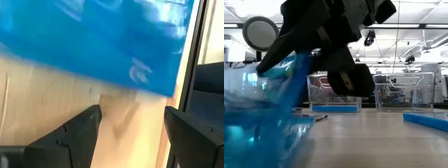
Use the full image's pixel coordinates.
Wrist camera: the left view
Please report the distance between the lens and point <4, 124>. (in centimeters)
8.4 cm from the camera.
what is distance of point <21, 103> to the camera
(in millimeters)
The depth is 88 mm.
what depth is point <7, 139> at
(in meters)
It's roughly 0.086 m from the lens.
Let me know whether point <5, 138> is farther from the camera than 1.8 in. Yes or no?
Yes.
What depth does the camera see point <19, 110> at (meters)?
The depth is 0.087 m.
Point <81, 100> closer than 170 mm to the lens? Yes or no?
Yes.
